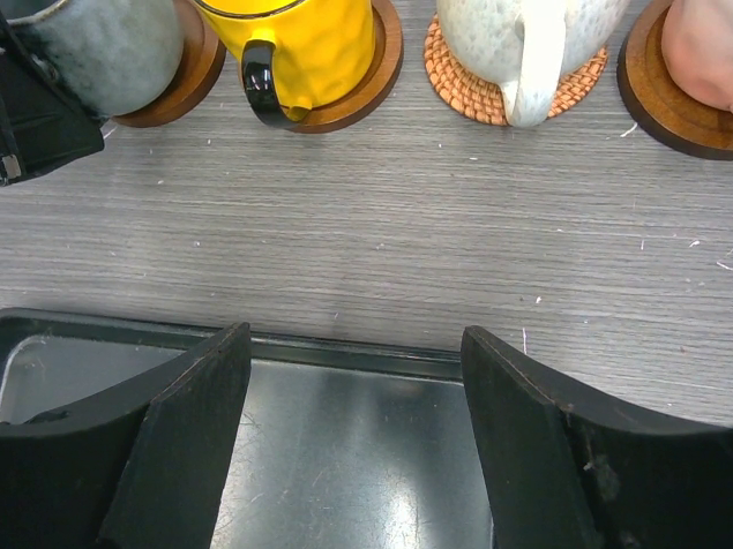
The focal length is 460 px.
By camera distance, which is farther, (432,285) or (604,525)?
(432,285)

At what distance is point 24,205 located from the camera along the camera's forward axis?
0.32 metres

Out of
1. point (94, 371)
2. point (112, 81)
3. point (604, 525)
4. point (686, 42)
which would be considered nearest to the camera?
point (604, 525)

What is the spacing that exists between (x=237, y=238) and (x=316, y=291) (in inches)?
2.49

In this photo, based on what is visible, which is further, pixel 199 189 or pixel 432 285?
pixel 199 189

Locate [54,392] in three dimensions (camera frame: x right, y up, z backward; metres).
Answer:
(-0.199, -0.075, -0.283)

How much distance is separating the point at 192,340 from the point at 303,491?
4.23 inches

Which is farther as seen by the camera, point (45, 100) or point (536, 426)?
point (45, 100)

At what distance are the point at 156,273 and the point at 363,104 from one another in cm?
16.9

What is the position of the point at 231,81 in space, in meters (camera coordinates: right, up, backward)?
(-0.093, 0.132, -0.309)

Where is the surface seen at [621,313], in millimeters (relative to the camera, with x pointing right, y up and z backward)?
(135, -21, -240)

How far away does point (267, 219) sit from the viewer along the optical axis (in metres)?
0.28

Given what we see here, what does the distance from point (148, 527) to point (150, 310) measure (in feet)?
0.75

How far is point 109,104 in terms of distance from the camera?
274 millimetres

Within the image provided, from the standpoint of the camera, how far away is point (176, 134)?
30.8 cm

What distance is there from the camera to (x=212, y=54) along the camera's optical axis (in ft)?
0.99

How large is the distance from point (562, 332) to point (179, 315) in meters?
0.23

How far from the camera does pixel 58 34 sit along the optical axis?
228 mm

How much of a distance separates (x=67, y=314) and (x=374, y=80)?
0.23 m

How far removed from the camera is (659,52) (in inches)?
9.97

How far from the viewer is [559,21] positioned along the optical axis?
18.8cm

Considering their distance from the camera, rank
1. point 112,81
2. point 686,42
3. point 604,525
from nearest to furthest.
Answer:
point 604,525
point 686,42
point 112,81

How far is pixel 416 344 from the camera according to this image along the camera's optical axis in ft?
0.83
